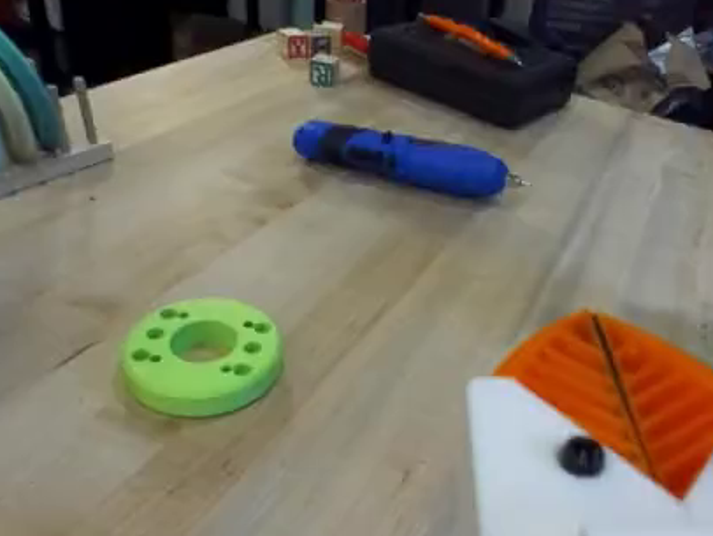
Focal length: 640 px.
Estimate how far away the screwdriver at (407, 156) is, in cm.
57.6
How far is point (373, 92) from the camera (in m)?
0.808
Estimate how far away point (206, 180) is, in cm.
57.2
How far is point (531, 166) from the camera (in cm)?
69.6
